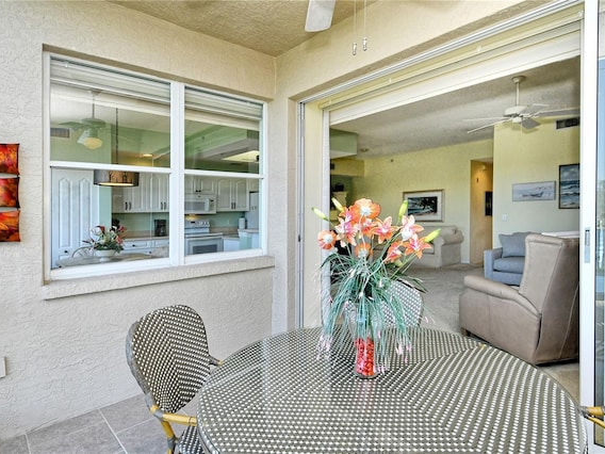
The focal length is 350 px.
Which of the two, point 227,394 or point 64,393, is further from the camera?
point 64,393

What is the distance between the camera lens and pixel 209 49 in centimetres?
296

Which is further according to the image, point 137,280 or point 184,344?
point 137,280

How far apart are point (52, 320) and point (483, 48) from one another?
3.32 m

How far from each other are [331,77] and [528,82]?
10.2 ft

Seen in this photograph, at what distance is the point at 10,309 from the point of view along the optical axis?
2.11 m

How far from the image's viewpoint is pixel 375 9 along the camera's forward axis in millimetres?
2491

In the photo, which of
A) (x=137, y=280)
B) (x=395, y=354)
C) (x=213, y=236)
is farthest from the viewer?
(x=213, y=236)

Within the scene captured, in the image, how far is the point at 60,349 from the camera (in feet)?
7.49

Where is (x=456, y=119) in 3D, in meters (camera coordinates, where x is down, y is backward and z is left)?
(-1.85, -6.13, -2.66)

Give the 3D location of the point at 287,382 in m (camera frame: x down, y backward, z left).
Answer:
(0.54, -1.22, 0.05)

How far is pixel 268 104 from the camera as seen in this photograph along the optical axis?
3.51 meters

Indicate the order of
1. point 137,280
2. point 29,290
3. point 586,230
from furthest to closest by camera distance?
1. point 137,280
2. point 29,290
3. point 586,230

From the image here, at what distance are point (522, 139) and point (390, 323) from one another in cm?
664

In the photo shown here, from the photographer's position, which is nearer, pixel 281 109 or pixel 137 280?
pixel 137 280

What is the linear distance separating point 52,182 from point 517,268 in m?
5.84

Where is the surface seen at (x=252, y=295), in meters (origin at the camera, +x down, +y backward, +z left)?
(0.65, -3.31, 0.47)

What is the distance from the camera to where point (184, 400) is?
1493 millimetres

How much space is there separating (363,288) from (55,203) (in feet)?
7.46

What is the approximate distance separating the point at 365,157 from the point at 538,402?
30.5 feet

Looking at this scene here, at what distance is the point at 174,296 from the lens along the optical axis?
2.80 meters

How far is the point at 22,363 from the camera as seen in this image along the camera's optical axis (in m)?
2.15

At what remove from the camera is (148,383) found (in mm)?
1286
